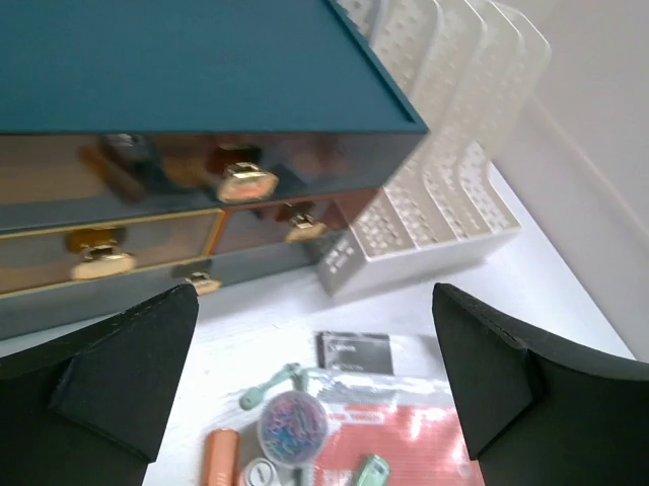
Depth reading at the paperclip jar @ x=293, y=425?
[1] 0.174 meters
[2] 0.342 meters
2
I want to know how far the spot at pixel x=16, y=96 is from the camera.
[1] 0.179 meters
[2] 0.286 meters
1
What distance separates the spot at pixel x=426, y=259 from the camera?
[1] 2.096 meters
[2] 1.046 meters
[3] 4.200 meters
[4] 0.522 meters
4
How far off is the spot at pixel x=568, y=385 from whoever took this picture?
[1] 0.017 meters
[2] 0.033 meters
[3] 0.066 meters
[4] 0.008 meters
3
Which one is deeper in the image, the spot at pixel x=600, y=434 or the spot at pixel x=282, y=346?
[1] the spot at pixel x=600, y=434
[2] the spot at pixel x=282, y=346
2
